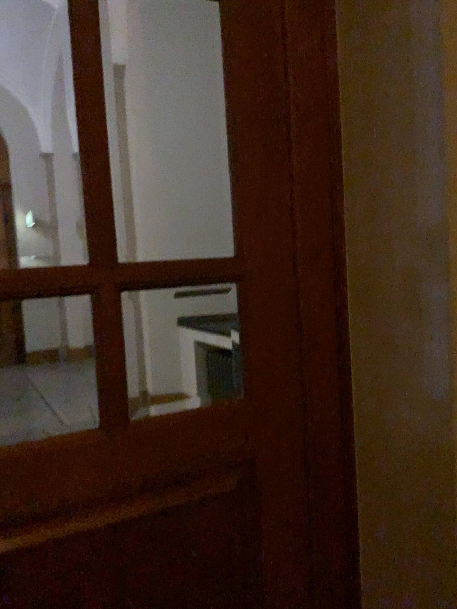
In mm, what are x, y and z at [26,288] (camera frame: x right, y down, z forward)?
(-429, -35, 1142)

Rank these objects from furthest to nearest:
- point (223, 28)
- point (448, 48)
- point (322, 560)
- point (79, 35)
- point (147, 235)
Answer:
1. point (147, 235)
2. point (322, 560)
3. point (223, 28)
4. point (79, 35)
5. point (448, 48)

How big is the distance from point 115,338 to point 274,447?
518 millimetres

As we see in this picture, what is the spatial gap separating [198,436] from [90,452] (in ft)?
0.87

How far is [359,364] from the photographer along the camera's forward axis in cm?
145

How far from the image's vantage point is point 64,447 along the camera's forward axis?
46.9 inches

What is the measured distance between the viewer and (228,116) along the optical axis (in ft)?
4.34

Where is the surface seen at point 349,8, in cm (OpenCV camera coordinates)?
(31, -75, 135)

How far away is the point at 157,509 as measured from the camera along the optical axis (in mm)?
1303

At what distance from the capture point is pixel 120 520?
1259 mm

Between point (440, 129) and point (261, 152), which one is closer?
point (440, 129)

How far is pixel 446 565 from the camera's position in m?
1.24

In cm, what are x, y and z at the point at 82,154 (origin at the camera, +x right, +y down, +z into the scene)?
(-32, -33, 117)

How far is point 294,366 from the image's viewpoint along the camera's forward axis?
144 cm

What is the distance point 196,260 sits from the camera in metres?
1.29

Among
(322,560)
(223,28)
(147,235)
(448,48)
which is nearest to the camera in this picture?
(448,48)

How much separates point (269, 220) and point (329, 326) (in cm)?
33

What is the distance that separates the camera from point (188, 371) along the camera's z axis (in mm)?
4882

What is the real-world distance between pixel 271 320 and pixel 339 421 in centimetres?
36

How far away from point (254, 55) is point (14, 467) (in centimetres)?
112

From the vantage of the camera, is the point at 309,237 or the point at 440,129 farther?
the point at 309,237

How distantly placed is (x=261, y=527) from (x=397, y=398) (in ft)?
1.63

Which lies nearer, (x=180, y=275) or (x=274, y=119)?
(x=180, y=275)
